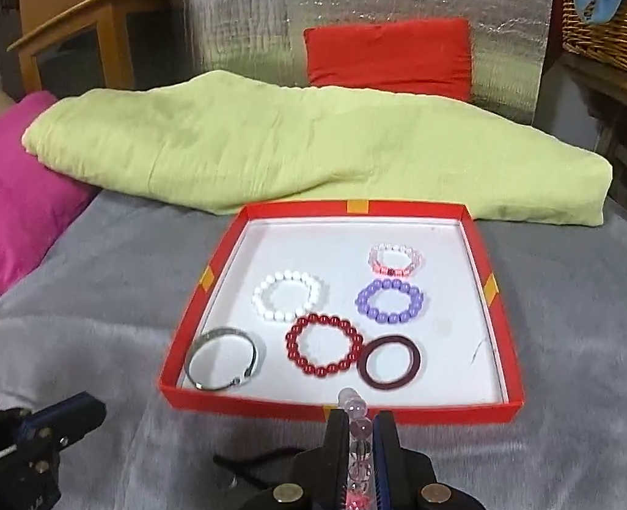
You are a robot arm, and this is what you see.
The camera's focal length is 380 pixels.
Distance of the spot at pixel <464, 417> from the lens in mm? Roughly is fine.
225 mm
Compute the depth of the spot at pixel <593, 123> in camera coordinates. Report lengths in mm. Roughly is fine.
829 mm
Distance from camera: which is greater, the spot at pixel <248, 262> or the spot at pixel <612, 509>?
the spot at pixel <248, 262>
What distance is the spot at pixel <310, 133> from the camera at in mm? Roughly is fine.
501 mm
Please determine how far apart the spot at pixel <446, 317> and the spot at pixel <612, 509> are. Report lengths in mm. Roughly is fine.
218 mm
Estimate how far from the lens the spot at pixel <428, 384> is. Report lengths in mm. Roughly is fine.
261 mm
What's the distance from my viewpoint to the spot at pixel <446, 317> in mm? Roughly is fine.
314 mm
